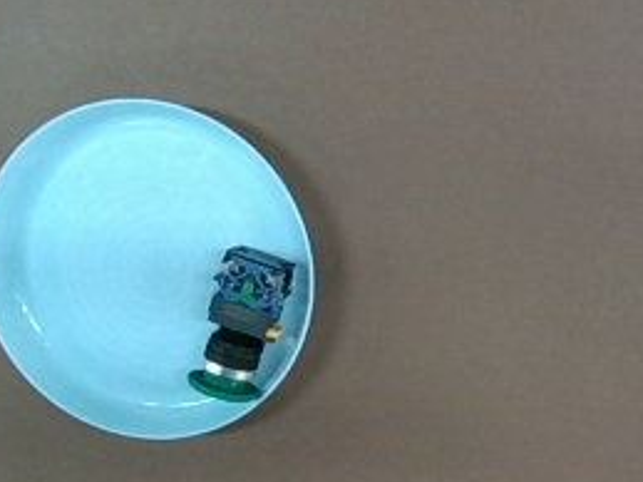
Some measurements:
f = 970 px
Q1. Give me the direct distance from the surface at (582, 341) to the surface at (391, 214). No need to be exact. Reply in plain English.
A1. The actual distance between the surface at (582, 341) and the surface at (391, 214) is close to 123 mm.

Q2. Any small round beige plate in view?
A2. No.

Q3. the depth at the light blue plate at (100, 291)? No need to be exact. Reply in plain English.
A3. The light blue plate at (100, 291) appears at a camera distance of 563 mm.

